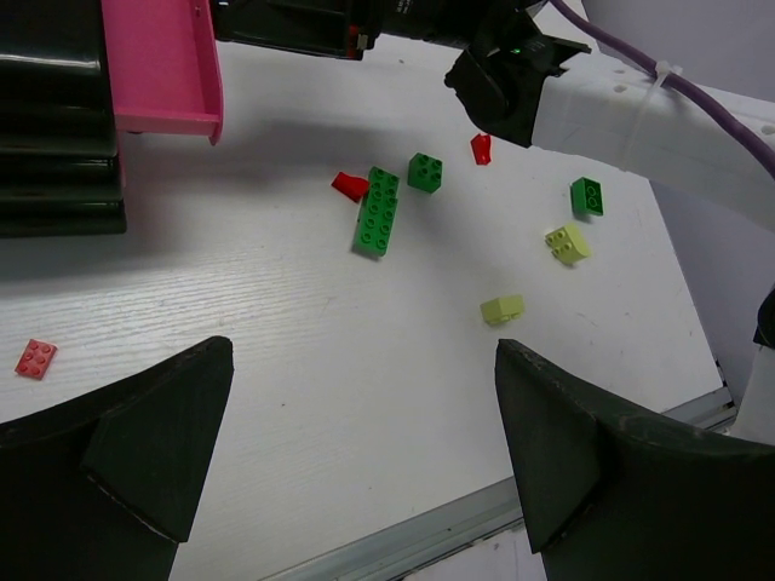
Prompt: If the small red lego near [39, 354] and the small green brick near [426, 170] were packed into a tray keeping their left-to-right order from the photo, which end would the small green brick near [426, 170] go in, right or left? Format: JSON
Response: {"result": "right"}

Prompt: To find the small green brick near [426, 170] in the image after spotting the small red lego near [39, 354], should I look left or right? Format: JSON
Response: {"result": "right"}

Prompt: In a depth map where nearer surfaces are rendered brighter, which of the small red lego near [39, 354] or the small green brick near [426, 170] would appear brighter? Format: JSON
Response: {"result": "the small red lego"}

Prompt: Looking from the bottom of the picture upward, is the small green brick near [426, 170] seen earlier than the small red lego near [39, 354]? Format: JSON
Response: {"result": "no"}

